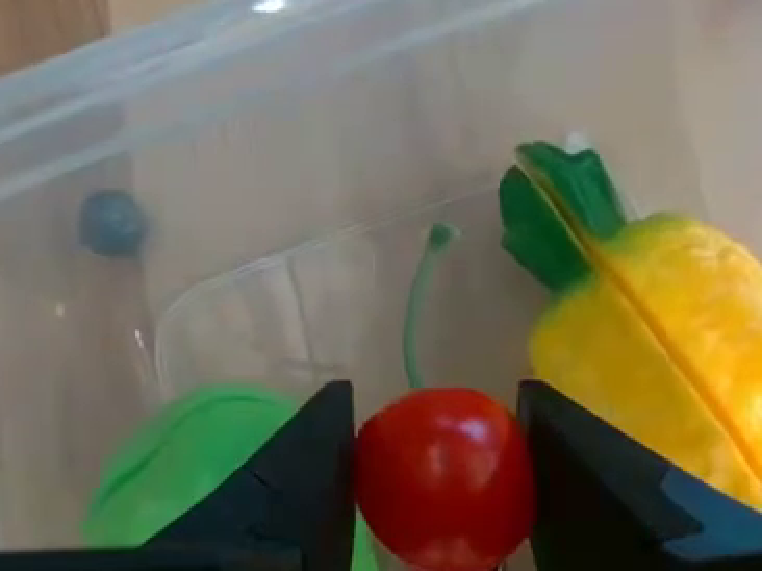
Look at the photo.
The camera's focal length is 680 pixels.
**Question:** Tell me the distance from the camera to the dark berry. A rough figure will do. Reply in plain English.
**Answer:** From the lens, the dark berry is about 16 centimetres away.

**Question:** Between the small red fruit and the yellow pepper, which is further from where the shot was taken? Reply in plain English.
**Answer:** Of the yellow pepper and the small red fruit, the more remote from the camera is the yellow pepper.

**Question:** distance between the yellow pepper at pixel (679,338) and the small red fruit at pixel (444,482)? A rough figure will do. Reply in plain English.
**Answer:** The distance from the yellow pepper to the small red fruit is 5 centimetres.

